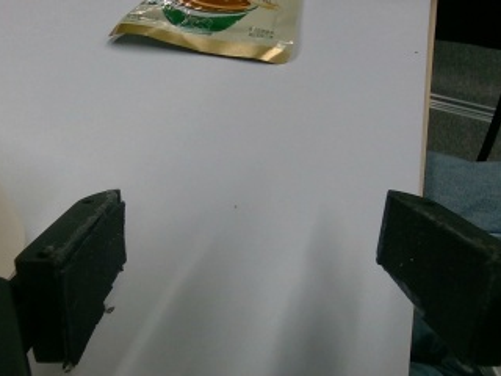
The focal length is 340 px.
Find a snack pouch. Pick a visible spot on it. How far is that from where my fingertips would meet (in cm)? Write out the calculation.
Where the fingertips would meet: pixel (251, 210), depth ≈ 11.4 cm
Snack pouch: pixel (230, 27), depth ≈ 22.7 cm
Forward = object depth − fingertip depth = 22.7 − 11.4 = 11.3 cm
Right of the fingertips ≈ -0.4 cm
Down from the fingertips ≈ -11.5 cm
Distance = √(forward² + right² + down²) = √(11.3² + (-0.4)² + (-11.5)²) = 16.1 cm
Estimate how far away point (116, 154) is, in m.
0.172
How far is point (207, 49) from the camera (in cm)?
22.8
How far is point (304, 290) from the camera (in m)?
0.127
